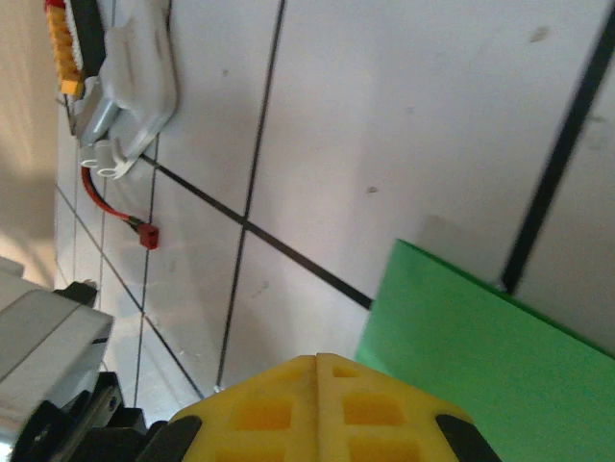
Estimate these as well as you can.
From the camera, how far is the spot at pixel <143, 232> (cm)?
22.4 cm.

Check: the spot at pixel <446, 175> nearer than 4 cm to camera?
No.

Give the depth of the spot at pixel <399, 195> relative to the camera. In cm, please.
10.1 cm.

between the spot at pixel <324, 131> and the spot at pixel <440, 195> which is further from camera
The spot at pixel <324, 131>.

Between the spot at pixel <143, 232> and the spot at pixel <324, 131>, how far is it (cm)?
14.9 cm.

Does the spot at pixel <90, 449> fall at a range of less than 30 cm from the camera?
Yes.

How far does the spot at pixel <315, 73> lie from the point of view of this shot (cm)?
12.1 cm.

